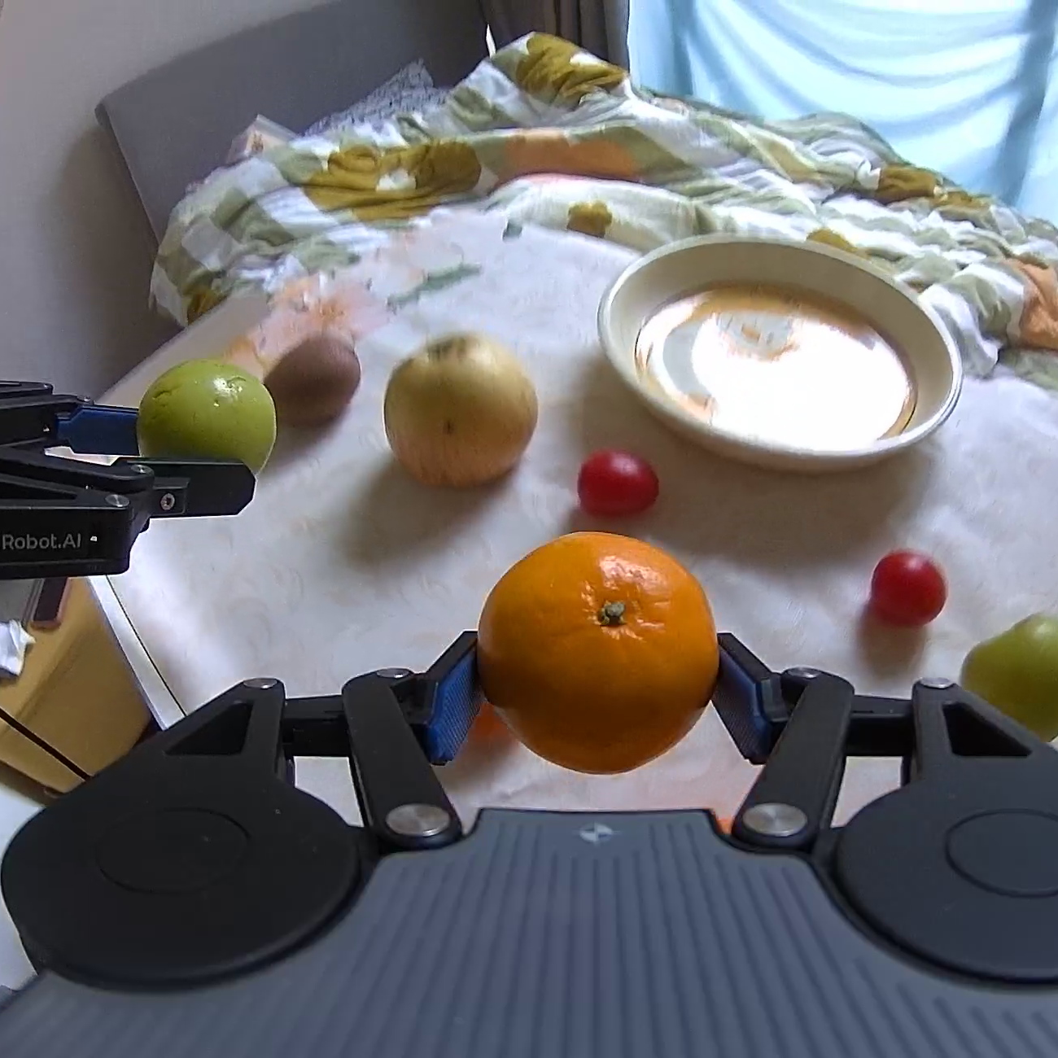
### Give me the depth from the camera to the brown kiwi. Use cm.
29.3 cm

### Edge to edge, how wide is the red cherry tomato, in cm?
3.4 cm

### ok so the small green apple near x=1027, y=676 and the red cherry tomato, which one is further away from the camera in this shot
the red cherry tomato

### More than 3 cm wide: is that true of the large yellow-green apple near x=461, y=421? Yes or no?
yes

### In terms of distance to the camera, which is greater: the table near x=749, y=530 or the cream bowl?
the cream bowl

